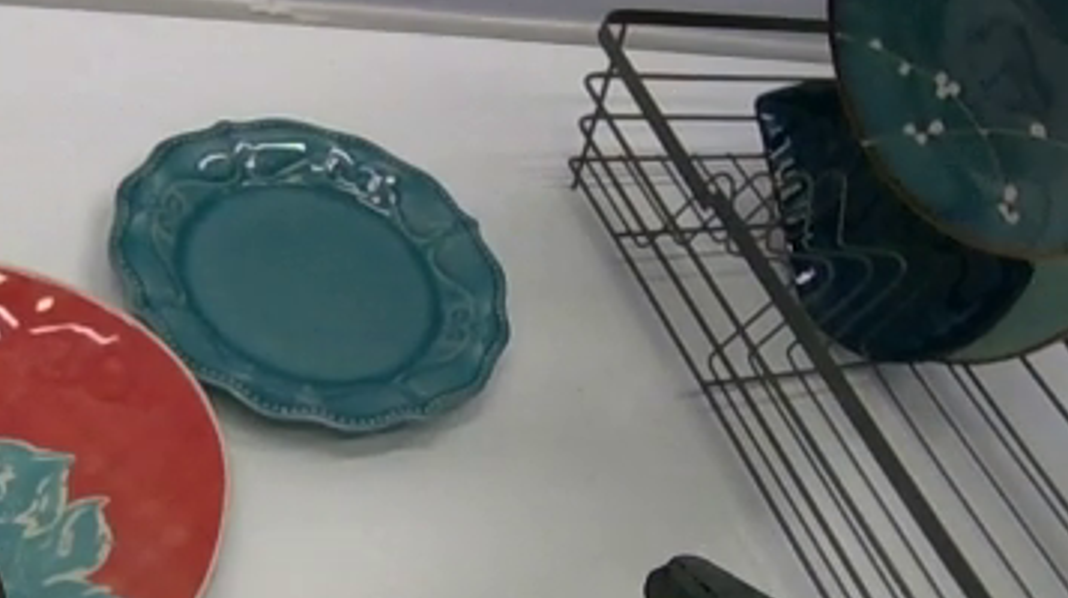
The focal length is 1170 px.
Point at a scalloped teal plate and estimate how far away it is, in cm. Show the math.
Pixel: (318, 279)
Endpoints: (123, 182), (492, 366)
Size in pixels = √((492 − 123)² + (366 − 182)²) = 412 px
Physical size ≈ 20.3 cm
Distance = focal length × physical size ÷ size in pixels = 1170 × 20.3 ÷ 412 = 57.6 cm
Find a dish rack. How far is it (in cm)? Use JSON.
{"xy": [982, 518], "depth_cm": 65.6}
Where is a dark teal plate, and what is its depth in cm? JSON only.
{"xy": [1015, 106], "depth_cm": 53.6}
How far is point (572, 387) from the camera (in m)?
0.615
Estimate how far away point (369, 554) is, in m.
0.518
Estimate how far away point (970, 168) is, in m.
0.558
